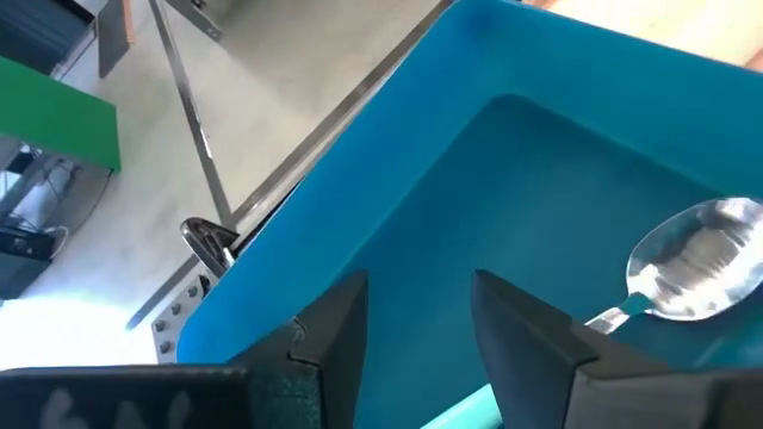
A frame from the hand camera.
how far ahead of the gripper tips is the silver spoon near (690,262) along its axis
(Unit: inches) 1.8
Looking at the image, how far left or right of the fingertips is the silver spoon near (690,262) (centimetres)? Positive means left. -11.6
